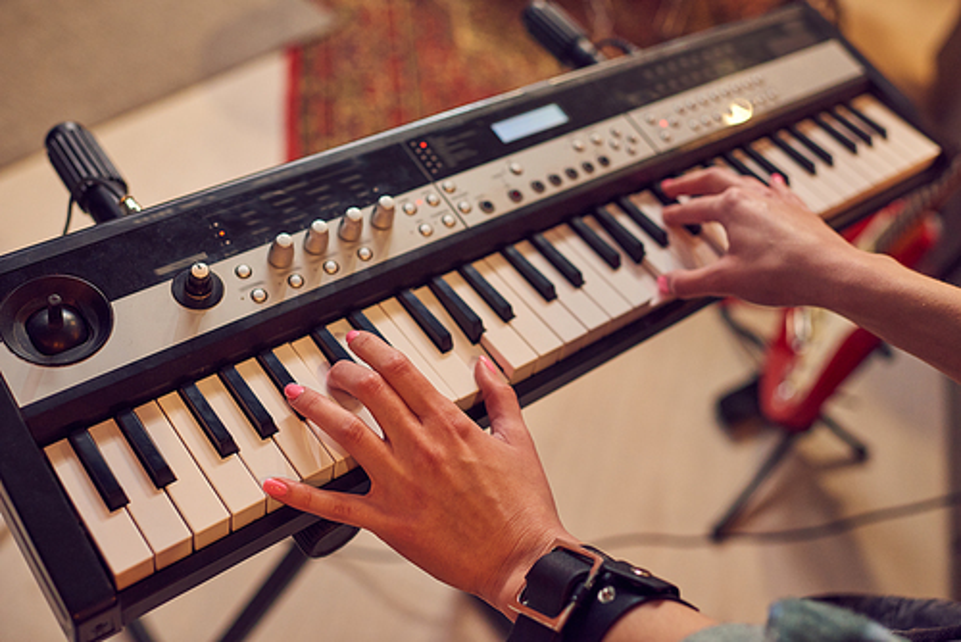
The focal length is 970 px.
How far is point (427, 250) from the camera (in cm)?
97.4
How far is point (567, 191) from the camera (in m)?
1.083
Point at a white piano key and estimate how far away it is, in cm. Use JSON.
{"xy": [102, 519], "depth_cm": 75.7}
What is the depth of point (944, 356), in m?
0.968
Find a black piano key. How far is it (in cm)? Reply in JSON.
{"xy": [98, 469], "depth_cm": 77.5}
